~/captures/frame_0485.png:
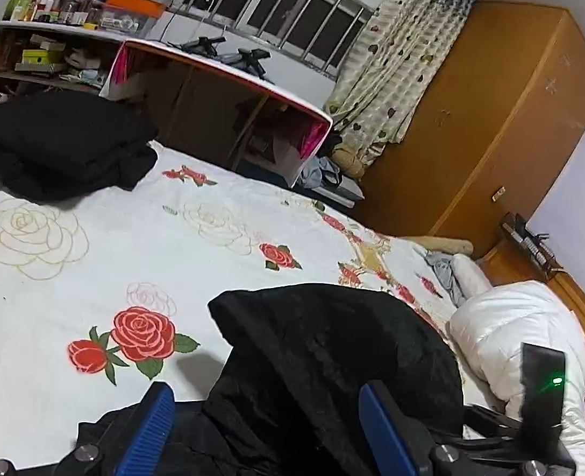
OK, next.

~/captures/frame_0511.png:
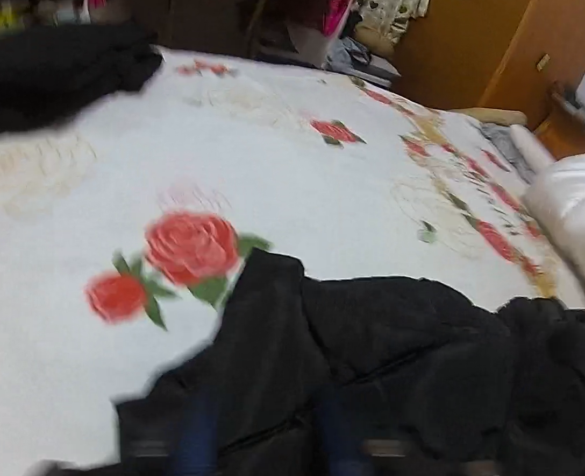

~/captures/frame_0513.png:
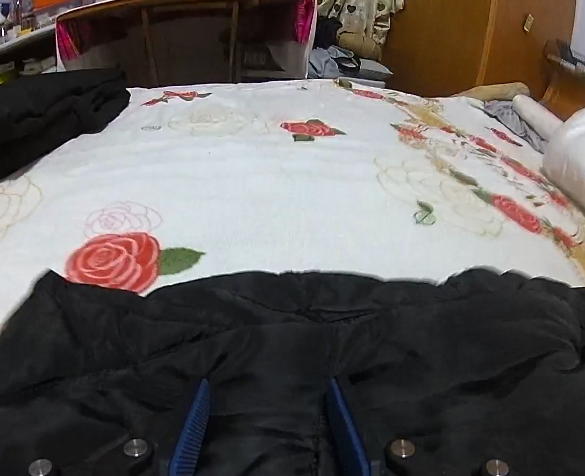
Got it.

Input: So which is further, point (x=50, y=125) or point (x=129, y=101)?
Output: point (x=129, y=101)
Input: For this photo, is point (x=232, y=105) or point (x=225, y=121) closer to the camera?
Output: point (x=225, y=121)
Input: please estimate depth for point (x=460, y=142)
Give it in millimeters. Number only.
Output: 647
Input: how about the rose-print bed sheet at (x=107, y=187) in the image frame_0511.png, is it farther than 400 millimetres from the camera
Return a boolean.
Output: False
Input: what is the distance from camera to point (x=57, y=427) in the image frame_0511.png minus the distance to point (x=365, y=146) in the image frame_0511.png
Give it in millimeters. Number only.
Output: -437
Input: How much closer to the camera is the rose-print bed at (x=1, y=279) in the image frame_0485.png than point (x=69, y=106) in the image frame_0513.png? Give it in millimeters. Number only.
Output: 138
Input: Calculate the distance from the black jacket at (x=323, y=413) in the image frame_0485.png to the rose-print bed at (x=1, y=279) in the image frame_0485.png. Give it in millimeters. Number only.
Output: 415
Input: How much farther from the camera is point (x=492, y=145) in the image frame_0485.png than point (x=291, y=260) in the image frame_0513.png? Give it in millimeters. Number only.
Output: 930
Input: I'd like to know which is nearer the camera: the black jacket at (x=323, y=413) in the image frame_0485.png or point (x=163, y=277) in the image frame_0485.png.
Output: black jacket at (x=323, y=413) in the image frame_0485.png
